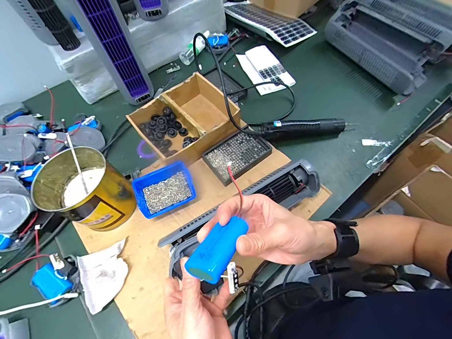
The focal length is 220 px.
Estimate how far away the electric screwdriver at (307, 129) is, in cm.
50.6
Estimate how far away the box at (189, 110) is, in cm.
50.9
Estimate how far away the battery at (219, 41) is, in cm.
69.8
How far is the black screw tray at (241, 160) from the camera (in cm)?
49.4
